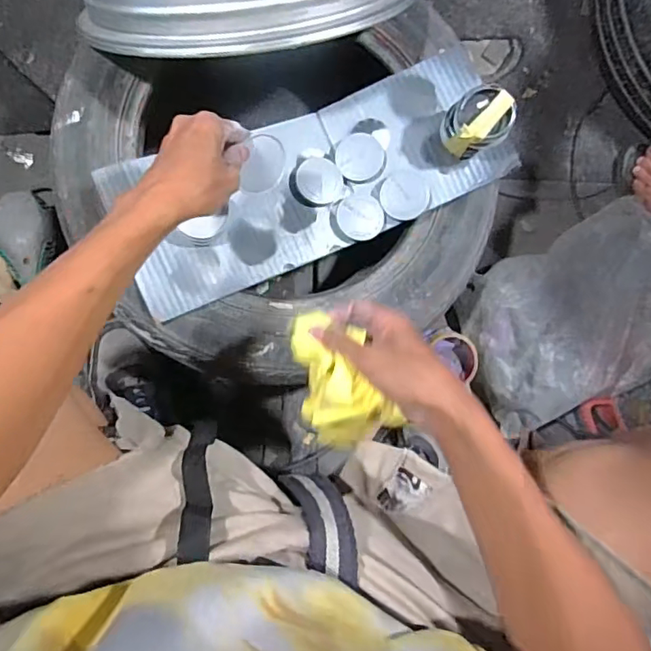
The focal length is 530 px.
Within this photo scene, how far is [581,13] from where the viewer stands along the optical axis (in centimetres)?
84.7

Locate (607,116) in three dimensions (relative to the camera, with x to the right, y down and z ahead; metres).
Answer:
(0.455, -0.341, 0.862)

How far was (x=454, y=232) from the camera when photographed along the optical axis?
2.140 ft

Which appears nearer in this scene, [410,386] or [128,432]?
[410,386]

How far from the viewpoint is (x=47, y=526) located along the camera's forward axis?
370 millimetres

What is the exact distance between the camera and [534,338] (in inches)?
30.05

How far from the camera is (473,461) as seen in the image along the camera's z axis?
408 mm

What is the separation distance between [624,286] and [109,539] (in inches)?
27.59

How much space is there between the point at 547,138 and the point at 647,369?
38.7 cm

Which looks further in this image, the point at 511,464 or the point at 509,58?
the point at 509,58

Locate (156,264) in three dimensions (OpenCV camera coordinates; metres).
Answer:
(-0.186, -0.068, 0.563)

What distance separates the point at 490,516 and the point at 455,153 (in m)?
0.411

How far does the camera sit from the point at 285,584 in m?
0.365

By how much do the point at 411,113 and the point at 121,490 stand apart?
1.712ft

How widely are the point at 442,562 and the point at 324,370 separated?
196mm

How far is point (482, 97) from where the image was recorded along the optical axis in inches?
22.84

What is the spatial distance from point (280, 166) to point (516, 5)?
0.596m

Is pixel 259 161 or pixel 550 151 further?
pixel 550 151

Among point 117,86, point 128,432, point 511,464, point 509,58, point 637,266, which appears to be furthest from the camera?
point 509,58

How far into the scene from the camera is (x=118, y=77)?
569mm

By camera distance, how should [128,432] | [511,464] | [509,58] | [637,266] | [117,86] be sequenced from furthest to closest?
[509,58] > [637,266] > [117,86] > [128,432] > [511,464]

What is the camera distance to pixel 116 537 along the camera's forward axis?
40.1 cm

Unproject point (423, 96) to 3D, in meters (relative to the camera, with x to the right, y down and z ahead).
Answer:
(0.120, -0.282, 0.637)
